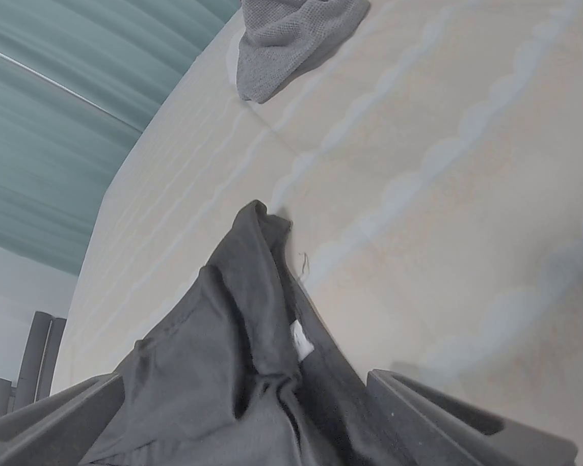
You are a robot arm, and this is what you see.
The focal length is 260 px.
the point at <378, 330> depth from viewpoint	11.5 cm
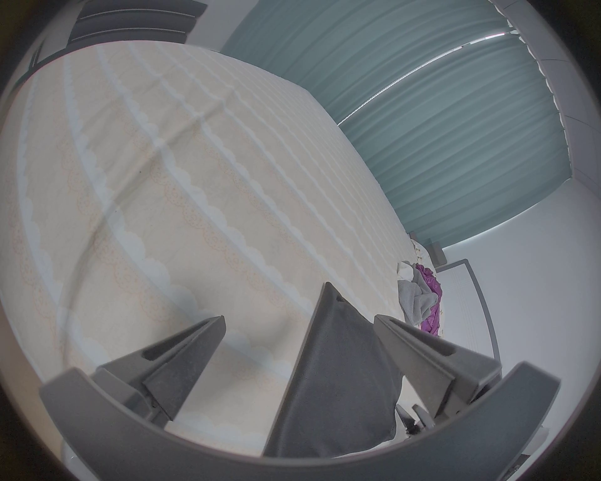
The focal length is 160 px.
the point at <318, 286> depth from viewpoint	22.0 cm
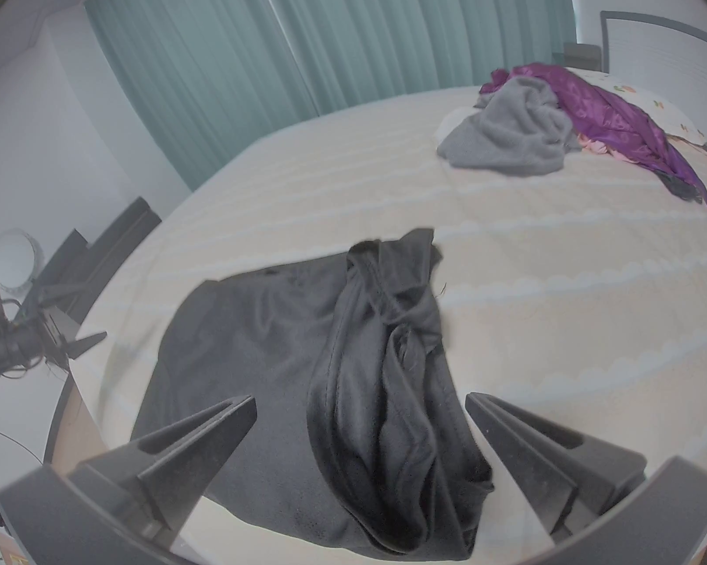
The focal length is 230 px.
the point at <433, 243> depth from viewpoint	20.7 cm
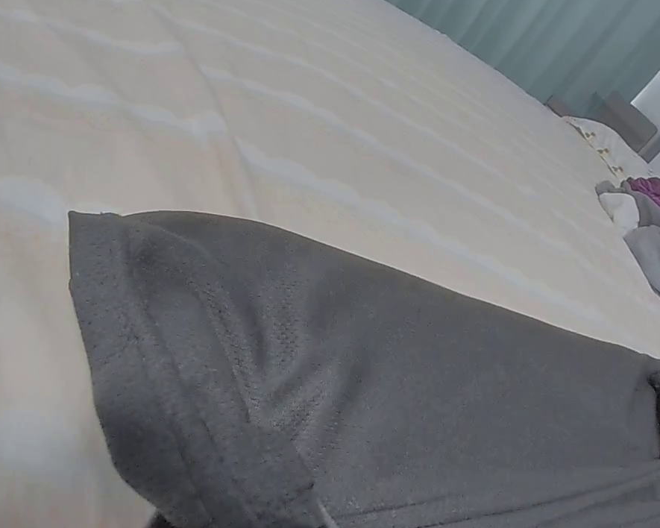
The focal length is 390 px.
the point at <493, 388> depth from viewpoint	17.9 cm
